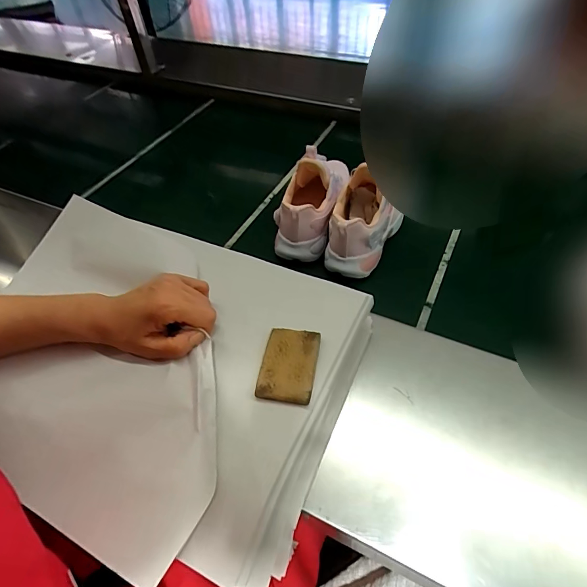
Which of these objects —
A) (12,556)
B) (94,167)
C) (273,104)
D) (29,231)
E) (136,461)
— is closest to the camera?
(12,556)

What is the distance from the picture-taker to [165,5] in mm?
2073

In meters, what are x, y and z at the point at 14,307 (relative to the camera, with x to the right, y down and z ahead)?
(-0.264, 0.013, 0.368)

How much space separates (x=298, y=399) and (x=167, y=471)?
0.12m

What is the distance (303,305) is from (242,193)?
40.99 inches

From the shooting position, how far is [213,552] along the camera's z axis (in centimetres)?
28.4

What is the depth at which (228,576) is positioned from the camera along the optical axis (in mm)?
281

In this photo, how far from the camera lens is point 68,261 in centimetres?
45.4

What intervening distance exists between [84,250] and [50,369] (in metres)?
0.15

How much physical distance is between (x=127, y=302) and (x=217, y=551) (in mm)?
226

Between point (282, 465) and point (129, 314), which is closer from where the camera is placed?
point (282, 465)

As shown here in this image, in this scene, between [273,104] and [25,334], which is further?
[273,104]

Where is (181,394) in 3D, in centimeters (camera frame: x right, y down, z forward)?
(-9.6, 8.7, 32.8)

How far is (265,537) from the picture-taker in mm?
292

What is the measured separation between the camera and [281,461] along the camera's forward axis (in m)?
0.30

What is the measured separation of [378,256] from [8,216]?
64.7 centimetres

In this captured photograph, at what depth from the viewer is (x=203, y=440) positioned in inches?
11.63

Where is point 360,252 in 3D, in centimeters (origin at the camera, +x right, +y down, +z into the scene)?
(9.3, -5.6, 53.1)

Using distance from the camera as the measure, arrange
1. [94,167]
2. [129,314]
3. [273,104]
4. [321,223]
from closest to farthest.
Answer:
[129,314] < [321,223] < [273,104] < [94,167]

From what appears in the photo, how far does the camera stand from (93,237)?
0.46m

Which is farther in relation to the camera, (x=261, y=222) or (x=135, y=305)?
(x=261, y=222)

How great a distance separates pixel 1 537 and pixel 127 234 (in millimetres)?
331

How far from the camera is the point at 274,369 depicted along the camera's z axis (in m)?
0.35
